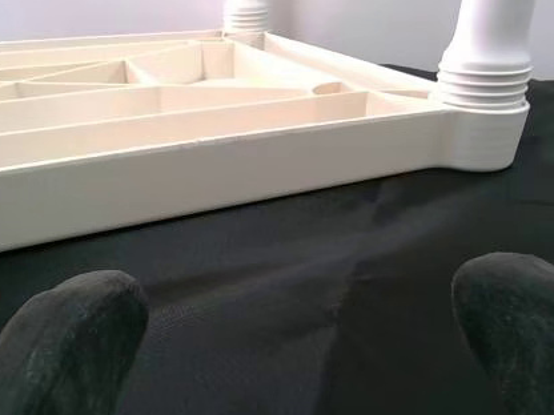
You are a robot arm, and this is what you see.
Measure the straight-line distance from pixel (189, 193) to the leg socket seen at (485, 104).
Roughly 6.0in.
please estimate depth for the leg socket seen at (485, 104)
It's about 10.6in away.
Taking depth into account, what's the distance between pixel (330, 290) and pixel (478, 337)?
My estimate is 3.9in.
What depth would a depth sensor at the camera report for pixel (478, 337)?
3.6in from the camera.
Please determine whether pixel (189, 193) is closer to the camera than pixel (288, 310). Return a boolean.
False
